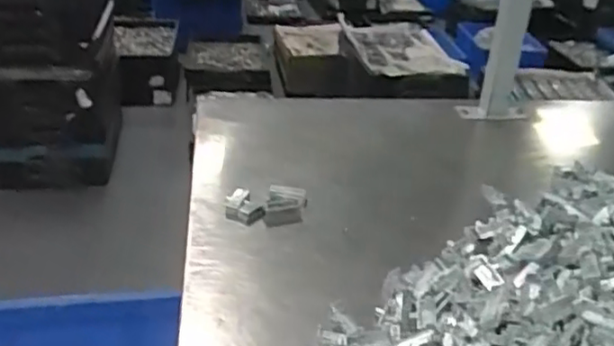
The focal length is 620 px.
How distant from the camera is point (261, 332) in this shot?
467 mm

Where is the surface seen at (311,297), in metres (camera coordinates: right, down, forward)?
(0.004, 0.100, 0.499)

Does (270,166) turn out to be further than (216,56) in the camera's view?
No

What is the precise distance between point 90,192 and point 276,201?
1505 millimetres

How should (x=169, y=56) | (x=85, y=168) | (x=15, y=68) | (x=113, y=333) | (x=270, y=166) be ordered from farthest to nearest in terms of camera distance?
(x=169, y=56) → (x=85, y=168) → (x=15, y=68) → (x=113, y=333) → (x=270, y=166)

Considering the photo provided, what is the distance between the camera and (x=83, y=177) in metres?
1.928

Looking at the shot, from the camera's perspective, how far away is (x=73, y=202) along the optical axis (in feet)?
6.447

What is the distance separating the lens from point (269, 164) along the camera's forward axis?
2.341ft

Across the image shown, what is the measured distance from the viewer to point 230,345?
453 millimetres

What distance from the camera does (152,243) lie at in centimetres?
201.5

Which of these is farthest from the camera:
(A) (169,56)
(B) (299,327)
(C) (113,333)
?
(A) (169,56)

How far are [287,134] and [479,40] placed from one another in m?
2.261

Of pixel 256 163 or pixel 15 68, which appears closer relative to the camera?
pixel 256 163

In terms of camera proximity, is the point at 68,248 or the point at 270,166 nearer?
the point at 270,166

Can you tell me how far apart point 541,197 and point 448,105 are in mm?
244

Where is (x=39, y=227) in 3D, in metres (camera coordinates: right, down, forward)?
(-0.864, 0.176, 2.002)

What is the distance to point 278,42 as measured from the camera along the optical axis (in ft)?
9.416

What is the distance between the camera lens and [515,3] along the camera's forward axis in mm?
864

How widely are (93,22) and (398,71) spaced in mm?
974

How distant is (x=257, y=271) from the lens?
529 mm

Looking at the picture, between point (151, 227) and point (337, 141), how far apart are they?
4.618 feet

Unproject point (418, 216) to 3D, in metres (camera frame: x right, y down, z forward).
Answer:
(0.109, 0.043, 0.608)

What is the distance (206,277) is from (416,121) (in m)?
0.427
